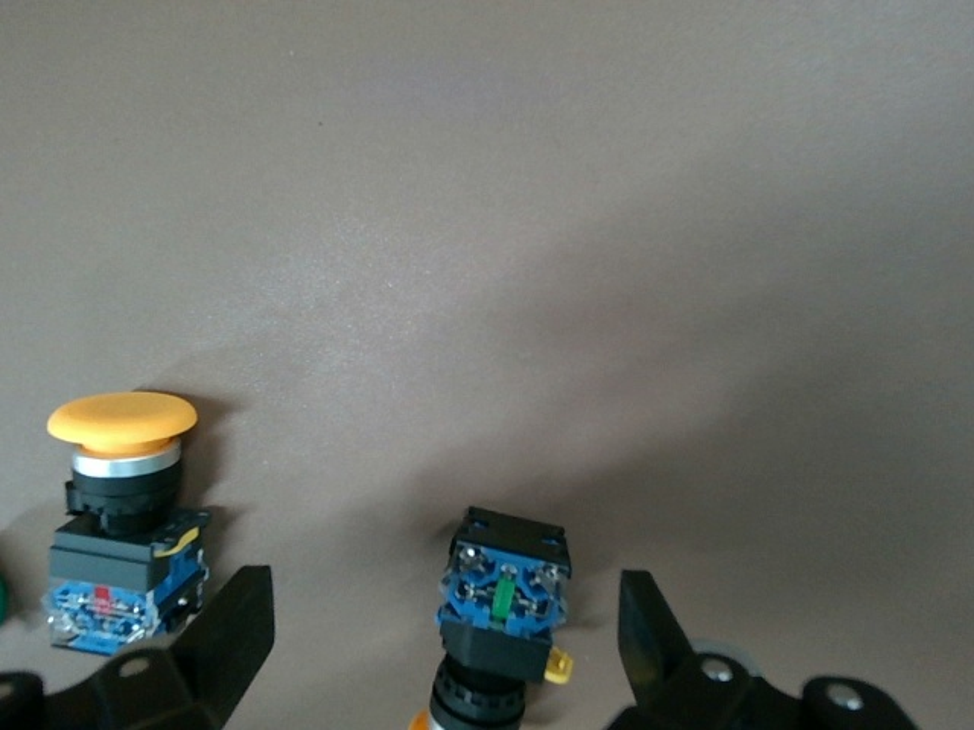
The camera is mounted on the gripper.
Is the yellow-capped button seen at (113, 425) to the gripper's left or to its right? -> Left.
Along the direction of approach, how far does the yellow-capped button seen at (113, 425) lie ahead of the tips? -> 0.8 cm.
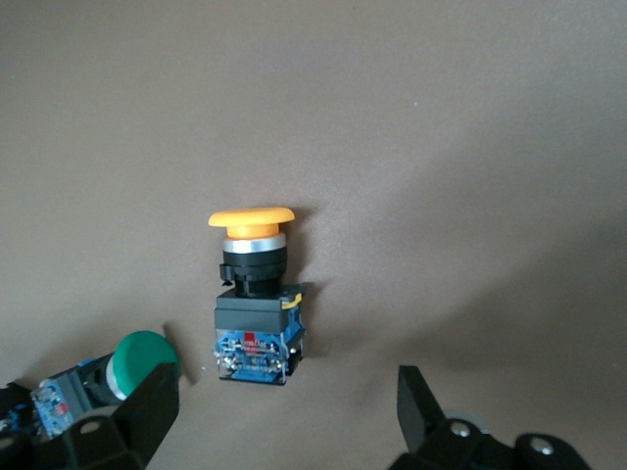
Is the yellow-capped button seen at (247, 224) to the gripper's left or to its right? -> Left.
